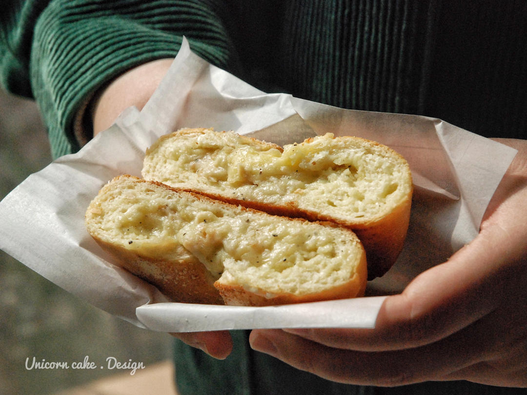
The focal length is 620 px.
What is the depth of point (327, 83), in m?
0.278
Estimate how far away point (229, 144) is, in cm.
24.8
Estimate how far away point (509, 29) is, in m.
0.244
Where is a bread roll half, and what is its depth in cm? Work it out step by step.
Pixel: (222, 247)
Endpoints: (85, 217), (366, 278)
Apparent size = √((366 - 85)² + (278 - 217)²) = 288 px
True size ≈ 10.5 cm
Depth = focal length × true size / apparent size = 620 × 10.5 / 288 = 22.6 cm
